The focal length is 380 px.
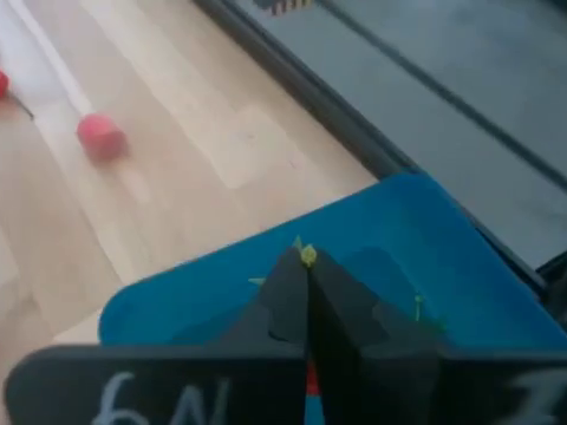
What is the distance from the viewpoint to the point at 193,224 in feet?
0.860

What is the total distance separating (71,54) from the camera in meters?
0.334

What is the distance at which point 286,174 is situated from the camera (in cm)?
29.6

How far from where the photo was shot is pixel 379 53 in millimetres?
1775

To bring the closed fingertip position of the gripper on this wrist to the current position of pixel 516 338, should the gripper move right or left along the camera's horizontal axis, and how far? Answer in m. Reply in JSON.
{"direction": "right", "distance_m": 0.112}

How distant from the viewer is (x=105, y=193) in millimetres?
266

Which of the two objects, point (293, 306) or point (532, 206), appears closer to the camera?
point (293, 306)

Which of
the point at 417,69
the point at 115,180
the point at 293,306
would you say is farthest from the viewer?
the point at 417,69

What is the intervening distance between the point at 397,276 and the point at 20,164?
279 millimetres

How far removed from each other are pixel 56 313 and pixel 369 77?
1668 millimetres

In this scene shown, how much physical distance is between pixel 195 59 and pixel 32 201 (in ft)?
0.622

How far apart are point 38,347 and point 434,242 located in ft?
0.765

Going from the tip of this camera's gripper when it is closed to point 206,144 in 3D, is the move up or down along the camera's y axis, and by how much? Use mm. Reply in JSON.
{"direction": "up", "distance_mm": 71}

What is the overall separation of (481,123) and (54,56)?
164.7cm

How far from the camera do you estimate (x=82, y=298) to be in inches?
8.89

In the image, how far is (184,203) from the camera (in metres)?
0.270

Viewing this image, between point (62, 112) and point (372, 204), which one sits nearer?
point (372, 204)

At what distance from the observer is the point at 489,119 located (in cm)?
162.2

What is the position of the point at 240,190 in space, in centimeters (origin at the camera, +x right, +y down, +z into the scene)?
(-3.2, -1.6, 28.2)

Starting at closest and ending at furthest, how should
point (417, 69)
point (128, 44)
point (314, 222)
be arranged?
point (314, 222) → point (128, 44) → point (417, 69)

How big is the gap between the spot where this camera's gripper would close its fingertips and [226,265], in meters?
0.088

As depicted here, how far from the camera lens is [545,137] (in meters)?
1.609

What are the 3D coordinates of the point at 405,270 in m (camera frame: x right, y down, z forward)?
(0.081, 0.039, 0.261)

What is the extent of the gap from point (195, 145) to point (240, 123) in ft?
0.144

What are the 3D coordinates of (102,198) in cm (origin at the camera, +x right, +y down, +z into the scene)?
(-12.8, -1.0, 26.3)

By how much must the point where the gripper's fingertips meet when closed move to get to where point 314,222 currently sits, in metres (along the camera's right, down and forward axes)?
(0.011, -0.012, 0.099)

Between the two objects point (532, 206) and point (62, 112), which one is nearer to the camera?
point (62, 112)
